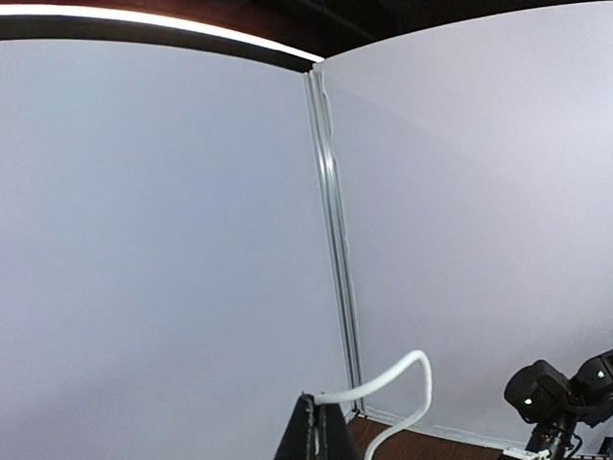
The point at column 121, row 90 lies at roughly 42 centimetres from the camera.
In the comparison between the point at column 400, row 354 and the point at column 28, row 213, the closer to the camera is the point at column 28, row 213.
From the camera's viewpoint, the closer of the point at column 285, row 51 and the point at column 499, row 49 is the point at column 499, row 49.
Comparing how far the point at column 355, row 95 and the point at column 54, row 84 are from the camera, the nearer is the point at column 54, row 84.
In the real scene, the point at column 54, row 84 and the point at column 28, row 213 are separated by 19 centimetres, point to point.
